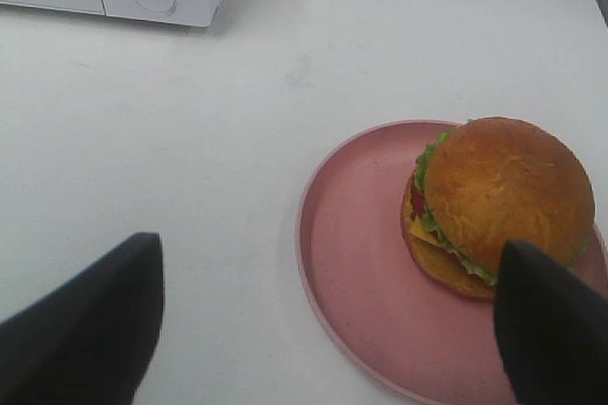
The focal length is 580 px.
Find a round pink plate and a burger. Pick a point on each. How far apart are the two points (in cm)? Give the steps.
Round pink plate: pixel (354, 270), depth ~ 37.4 cm
Burger: pixel (500, 200), depth ~ 31.9 cm
Offset in the image plane ~ 9.4 cm
Depth offset = 37.4 - 31.9 = 5.5 cm
Total distance = sqrt(offset in the image plane**2 + depth offset**2) = sqrt(9.4**2 + 5.5**2) = 10.9 cm
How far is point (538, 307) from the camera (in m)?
0.10
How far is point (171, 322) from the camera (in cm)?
35.2
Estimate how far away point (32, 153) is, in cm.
43.0
